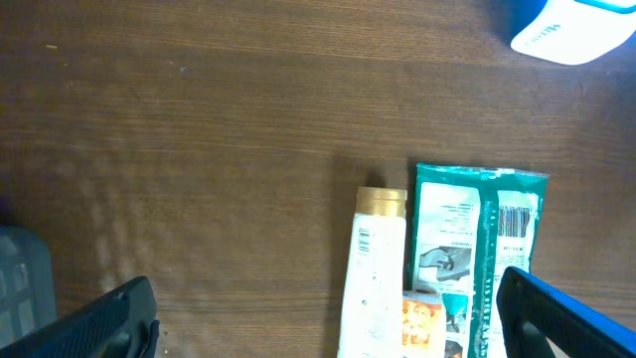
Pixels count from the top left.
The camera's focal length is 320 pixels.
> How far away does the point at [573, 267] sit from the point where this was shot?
35.5 centimetres
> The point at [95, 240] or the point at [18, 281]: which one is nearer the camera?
the point at [18, 281]
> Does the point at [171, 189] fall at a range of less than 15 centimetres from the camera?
nope
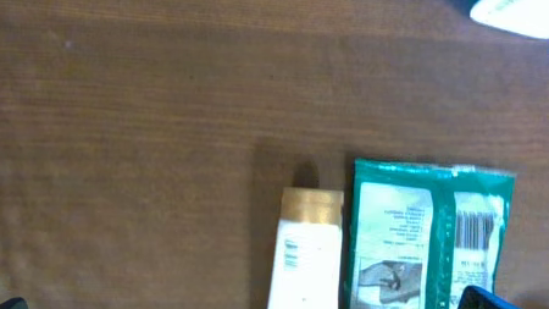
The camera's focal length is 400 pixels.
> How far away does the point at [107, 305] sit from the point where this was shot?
31.0 centimetres
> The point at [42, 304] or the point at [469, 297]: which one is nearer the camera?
the point at [469, 297]
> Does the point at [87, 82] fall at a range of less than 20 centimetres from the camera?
nope
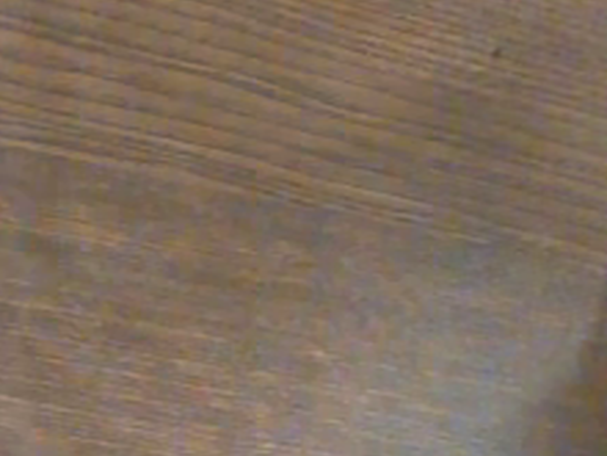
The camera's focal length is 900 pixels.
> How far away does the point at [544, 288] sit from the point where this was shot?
28.9 centimetres
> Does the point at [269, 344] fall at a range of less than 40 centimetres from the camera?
yep
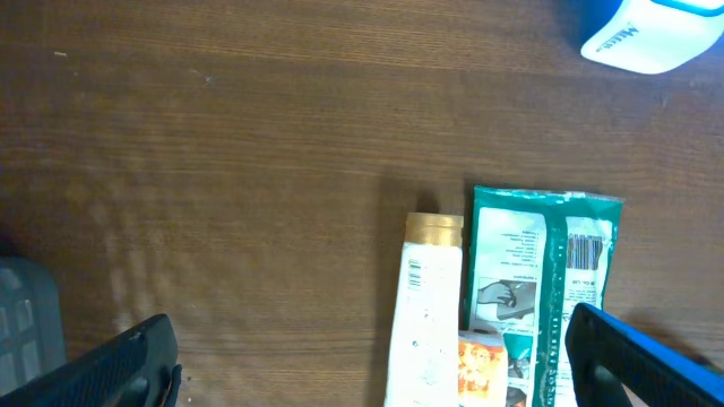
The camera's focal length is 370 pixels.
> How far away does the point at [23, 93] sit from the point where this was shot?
31.6 centimetres
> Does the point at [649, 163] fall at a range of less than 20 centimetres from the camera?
nope
